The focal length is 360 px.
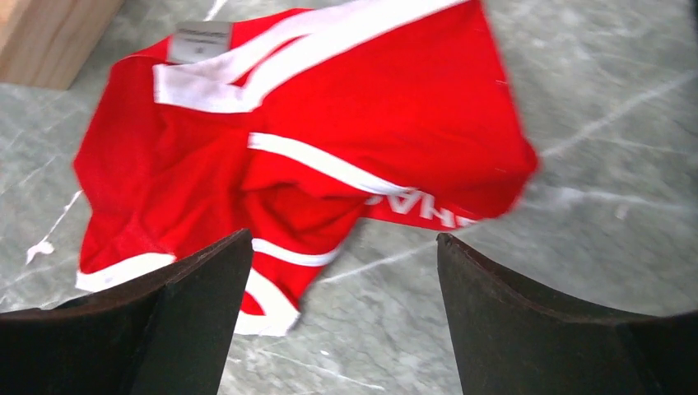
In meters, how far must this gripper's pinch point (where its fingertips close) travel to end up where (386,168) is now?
0.043

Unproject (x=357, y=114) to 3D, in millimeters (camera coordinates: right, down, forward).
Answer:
(1, -40, 175)

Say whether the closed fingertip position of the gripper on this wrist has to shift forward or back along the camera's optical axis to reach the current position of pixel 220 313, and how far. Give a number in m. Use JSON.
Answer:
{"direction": "back", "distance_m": 0.034}

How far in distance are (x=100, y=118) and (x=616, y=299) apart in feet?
1.043

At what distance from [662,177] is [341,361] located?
22.2 centimetres

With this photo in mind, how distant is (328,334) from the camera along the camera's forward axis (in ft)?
0.801

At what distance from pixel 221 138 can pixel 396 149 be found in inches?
3.87

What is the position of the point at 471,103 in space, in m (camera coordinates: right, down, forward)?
(0.054, -0.043, 0.166)

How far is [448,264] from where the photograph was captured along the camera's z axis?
0.426 feet

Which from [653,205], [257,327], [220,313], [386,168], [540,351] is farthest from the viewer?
[257,327]

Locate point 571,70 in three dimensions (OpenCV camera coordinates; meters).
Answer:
(0.117, -0.068, 0.192)

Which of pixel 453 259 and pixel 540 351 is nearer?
pixel 540 351

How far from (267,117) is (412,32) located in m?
0.087

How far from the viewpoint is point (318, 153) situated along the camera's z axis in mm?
179

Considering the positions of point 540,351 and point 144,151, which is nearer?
point 540,351

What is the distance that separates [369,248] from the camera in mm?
229

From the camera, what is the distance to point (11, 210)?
0.285m

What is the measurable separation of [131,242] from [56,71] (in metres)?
0.128

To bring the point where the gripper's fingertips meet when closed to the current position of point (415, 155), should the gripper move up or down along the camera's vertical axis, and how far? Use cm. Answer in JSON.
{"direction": "up", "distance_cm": 3.7}

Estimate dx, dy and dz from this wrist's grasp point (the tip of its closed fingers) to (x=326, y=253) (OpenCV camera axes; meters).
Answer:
(-0.012, 0.016, 0.067)

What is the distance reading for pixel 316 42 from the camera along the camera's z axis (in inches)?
7.43

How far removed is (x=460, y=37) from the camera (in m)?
0.179

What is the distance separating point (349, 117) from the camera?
6.93 inches

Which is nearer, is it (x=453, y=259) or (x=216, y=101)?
(x=453, y=259)

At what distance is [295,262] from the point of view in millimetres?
219

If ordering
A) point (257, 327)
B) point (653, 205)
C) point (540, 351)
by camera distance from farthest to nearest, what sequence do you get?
1. point (257, 327)
2. point (653, 205)
3. point (540, 351)

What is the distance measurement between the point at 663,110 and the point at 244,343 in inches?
11.63
